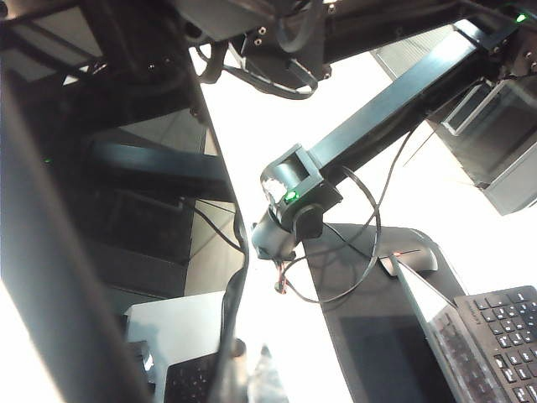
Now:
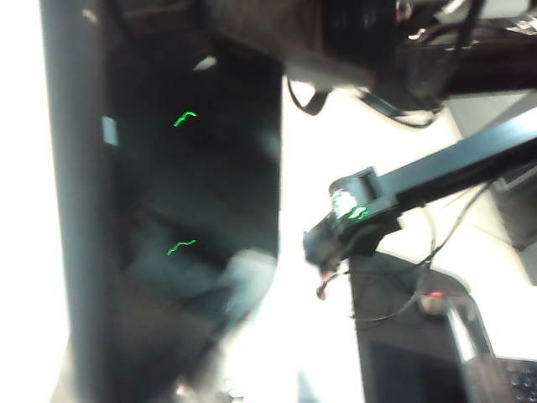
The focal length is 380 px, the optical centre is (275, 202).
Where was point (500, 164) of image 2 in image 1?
[411, 114]
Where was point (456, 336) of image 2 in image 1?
[412, 292]
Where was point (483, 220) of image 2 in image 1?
[442, 168]
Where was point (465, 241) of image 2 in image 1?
[430, 193]
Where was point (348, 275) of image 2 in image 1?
[306, 261]
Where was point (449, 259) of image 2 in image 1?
[419, 214]
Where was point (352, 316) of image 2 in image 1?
[317, 300]
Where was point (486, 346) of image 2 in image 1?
[457, 291]
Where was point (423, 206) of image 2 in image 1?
[351, 175]
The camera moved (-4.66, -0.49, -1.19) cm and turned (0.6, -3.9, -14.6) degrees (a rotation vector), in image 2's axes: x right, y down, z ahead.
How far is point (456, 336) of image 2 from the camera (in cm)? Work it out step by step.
Same point in image 1: (412, 292)
Lens distortion: small
With the camera's turn undone = (412, 292) rotated by (-0.6, 3.9, 14.6) degrees = (413, 334)
Parallax in x = 413 - 456 = -43 px
Pixels from centre = 413 - 275 = 138 px
Depth = (focal length * move right - pixels from centre * move ahead) / parallax = (380 * (-4.66) - 138 * (-1.19)) / (-43) = (-1770.8 - (-164.22)) / (-43) = -1606.58 / (-43) = 37.4 cm
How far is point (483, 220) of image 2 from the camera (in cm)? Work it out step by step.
Same point in image 1: (442, 168)
Lens distortion: small
With the camera's turn undone = (442, 168) rotated by (-0.6, 3.9, 14.6) degrees = (476, 219)
Parallax in x = 476 - 483 = -7 px, too small to triangulate
Depth by eye ≈ 260.1 cm
